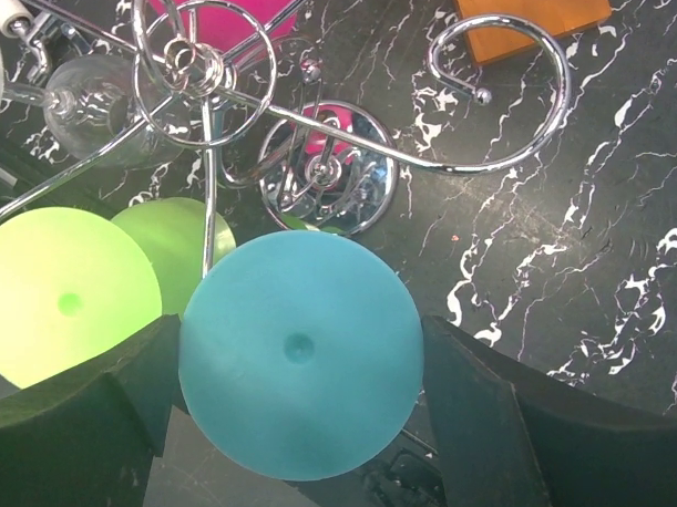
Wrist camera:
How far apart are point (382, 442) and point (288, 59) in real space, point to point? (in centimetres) approximately 44.2 cm
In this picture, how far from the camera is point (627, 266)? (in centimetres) approximately 46.6 cm
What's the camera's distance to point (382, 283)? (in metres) approximately 0.143 m
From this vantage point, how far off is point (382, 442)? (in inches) approximately 5.5 in
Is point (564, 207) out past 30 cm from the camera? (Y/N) Y
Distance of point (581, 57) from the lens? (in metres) approximately 0.464 m
